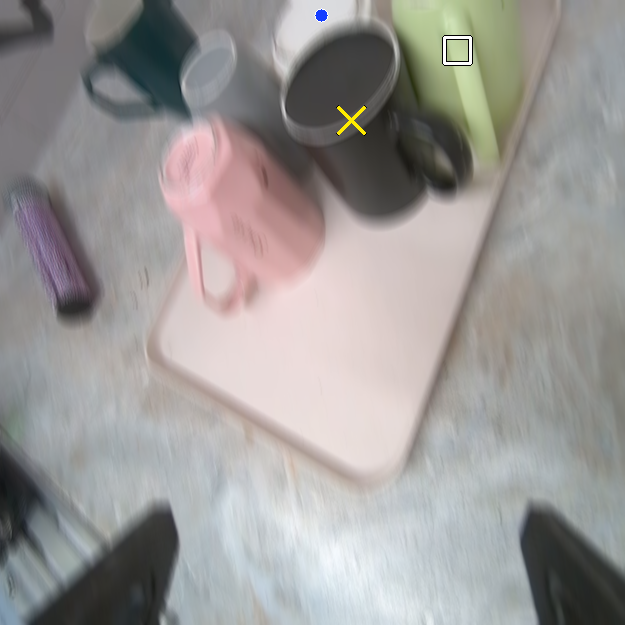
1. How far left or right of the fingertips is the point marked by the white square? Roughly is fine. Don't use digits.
seven centimetres right
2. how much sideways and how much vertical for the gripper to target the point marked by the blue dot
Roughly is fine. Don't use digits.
one centimetre left, fourteen centimetres up
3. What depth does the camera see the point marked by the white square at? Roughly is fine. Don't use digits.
twenty-one centimetres
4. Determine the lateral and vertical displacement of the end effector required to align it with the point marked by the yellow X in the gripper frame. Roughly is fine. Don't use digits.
one centimetre right, eight centimetres up
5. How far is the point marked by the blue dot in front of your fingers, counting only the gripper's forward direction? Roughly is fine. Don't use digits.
twenty-eight centimetres
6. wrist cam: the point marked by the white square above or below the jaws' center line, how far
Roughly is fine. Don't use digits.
eleven centimetres up
